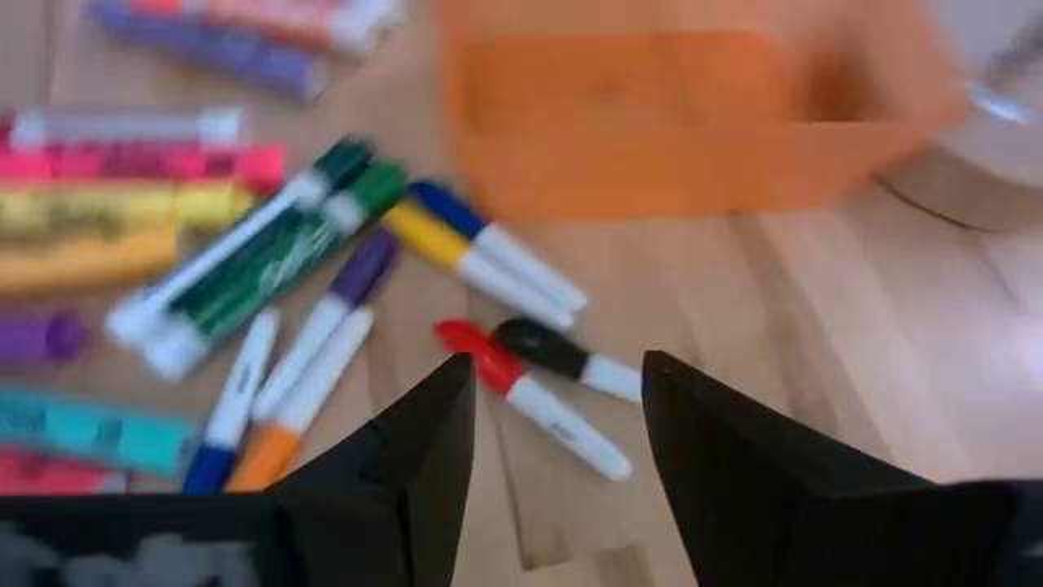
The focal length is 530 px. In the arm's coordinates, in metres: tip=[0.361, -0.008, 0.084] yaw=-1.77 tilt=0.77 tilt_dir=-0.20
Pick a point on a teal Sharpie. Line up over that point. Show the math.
Teal Sharpie: pixel (52, 423)
Spot straight below the gripper: (550, 447)
Offset right in the picture ≈ -0.167 m
Offset up in the picture ≈ 0.004 m
Picture right, in the arm's axes = (cos(yaw), sin(yaw)) = (cos(-1.77), sin(-1.77)) = (-0.198, -0.980)
Picture up, in the arm's axes = (-sin(yaw), cos(yaw)) = (0.980, -0.198)
Move = offset right · picture right + offset up · picture up = -0.167 · (-0.198, -0.980) + 0.004 · (0.980, -0.198) = (0.037, 0.163) m
Goal = tip + move = (0.361, -0.008) + (0.037, 0.163) = (0.398, 0.155) m
Length of the move = √(0.037² + 0.163²) = 0.167 m
Lined up before the move (within 0.02 m)? 0.167 ≥ 0.02, so no
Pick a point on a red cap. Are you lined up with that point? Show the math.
Red cap: pixel (501, 369)
Spot straight below the gripper: (550, 447)
Offset right in the picture ≈ -0.019 m
Offset up in the picture ≈ 0.028 m
Picture right, in the arm's axes = (cos(yaw), sin(yaw)) = (cos(-1.77), sin(-1.77)) = (-0.198, -0.980)
Picture up, in the arm's axes = (-sin(yaw), cos(yaw)) = (0.980, -0.198)
Move = offset right · picture right + offset up · picture up = -0.019 · (-0.198, -0.980) + 0.028 · (0.980, -0.198) = (0.031, 0.013) m
Goal = tip + move = (0.361, -0.008) + (0.031, 0.013) = (0.392, 0.005) m
Length of the move = √(0.031² + 0.013²) = 0.034 m
Lined up (within 0.02 m)? 0.034 ≥ 0.02, so no
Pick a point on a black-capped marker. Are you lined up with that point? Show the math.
Black-capped marker: pixel (523, 335)
Spot straight below the gripper: (550, 447)
Offset right in the picture ≈ -0.010 m
Offset up in the picture ≈ 0.041 m
Picture right, in the arm's axes = (cos(yaw), sin(yaw)) = (cos(-1.77), sin(-1.77)) = (-0.198, -0.980)
Picture up, in the arm's axes = (-sin(yaw), cos(yaw)) = (0.980, -0.198)
Move = offset right · picture right + offset up · picture up = -0.010 · (-0.198, -0.980) + 0.041 · (0.980, -0.198) = (0.042, 0.002) m
Goal = tip + move = (0.361, -0.008) + (0.042, 0.002) = (0.403, -0.006) m
Length of the move = √(0.042² + 0.002²) = 0.042 m
Lined up (within 0.02 m)? 0.042 ≥ 0.02, so no
